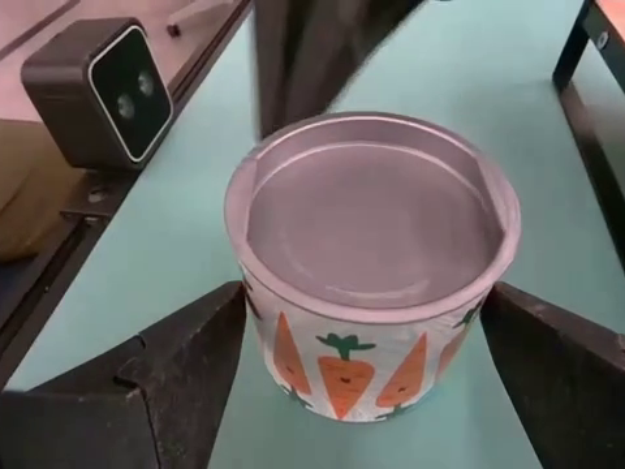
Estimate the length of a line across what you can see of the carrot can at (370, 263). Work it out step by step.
Actual size ≈ 6.1 cm
Edge pixels: (230, 178), (469, 324)
Size in the image = √((469 - 230)² + (324 - 178)²) = 280 px
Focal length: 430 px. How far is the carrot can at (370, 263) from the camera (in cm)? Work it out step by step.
Depth = focal length × actual size / size in the image = 430 × 6.1 / 280 = 9.4 cm
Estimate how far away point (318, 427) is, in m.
0.121
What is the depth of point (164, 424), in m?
0.066
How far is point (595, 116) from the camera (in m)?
0.218
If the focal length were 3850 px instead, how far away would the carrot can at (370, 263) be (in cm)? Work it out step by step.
Depth = focal length × actual size / size in the image = 3850 × 6.1 / 280 = 83.9 cm
